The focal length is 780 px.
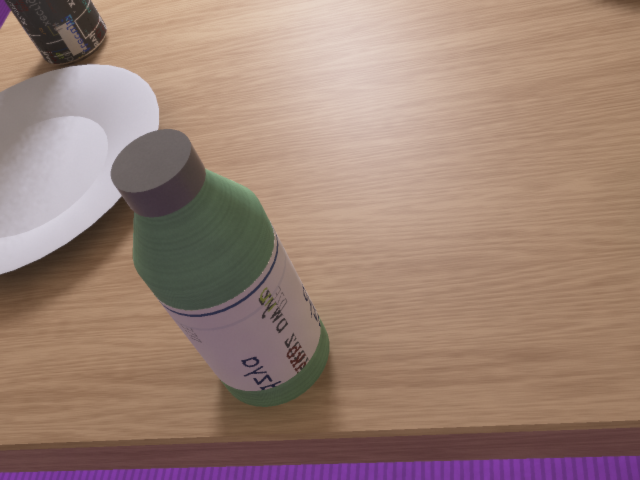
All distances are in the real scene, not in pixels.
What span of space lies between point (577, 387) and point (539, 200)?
10.2 cm

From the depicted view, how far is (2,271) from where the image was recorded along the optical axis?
1.425ft

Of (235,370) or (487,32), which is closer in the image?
(235,370)

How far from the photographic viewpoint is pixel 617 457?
3.023 feet

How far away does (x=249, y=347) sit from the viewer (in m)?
0.311

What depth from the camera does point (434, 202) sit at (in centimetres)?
39.5

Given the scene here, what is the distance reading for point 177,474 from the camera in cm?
107.6

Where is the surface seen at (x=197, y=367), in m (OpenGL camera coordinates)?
(-0.059, -0.061, -0.372)

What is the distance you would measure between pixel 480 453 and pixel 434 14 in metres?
0.286

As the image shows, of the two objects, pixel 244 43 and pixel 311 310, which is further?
pixel 244 43

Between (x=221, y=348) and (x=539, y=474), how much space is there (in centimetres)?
73.3

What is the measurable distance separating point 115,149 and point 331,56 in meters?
0.149

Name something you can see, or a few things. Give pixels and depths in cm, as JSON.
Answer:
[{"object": "bottle", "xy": [220, 271], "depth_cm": 27.9}]

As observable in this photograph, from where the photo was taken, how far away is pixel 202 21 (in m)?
0.569

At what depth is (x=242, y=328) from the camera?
0.991 feet

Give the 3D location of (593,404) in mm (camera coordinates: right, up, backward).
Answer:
(107, -65, -306)

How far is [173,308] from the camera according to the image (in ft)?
0.968

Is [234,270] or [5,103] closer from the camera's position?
[234,270]
